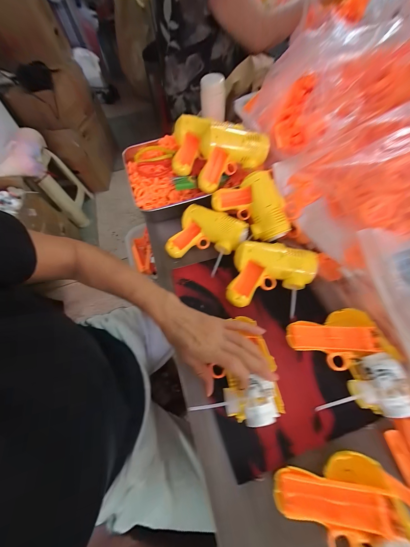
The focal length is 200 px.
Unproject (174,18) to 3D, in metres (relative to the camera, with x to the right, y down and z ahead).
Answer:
(-0.102, -0.862, 0.668)

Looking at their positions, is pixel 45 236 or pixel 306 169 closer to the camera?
pixel 45 236

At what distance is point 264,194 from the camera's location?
1.203ft

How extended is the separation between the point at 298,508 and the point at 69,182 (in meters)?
1.83

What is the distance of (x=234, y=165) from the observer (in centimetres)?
40.1

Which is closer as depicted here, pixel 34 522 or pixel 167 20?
pixel 34 522

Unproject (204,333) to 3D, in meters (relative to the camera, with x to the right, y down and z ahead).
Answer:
(-0.001, 0.082, 0.269)

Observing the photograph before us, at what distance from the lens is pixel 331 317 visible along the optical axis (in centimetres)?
30.7

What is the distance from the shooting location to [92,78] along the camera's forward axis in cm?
149.4

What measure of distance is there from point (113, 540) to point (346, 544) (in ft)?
1.25

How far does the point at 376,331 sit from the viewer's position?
283mm

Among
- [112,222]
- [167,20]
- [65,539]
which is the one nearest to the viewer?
[65,539]

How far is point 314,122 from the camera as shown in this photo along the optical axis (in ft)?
1.25

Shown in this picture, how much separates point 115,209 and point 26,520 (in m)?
1.54

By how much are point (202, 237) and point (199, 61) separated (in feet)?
2.81

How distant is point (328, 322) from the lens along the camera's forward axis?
0.31 meters

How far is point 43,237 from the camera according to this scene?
0.28 m

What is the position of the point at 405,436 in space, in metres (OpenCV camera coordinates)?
(0.255, 0.208, 0.251)

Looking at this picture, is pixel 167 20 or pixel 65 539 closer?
pixel 65 539

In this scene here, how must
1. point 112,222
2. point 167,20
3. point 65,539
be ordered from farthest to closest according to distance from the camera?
1. point 112,222
2. point 167,20
3. point 65,539

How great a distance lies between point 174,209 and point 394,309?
0.41m

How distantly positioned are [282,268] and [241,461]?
0.911ft

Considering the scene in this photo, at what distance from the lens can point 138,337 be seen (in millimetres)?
445
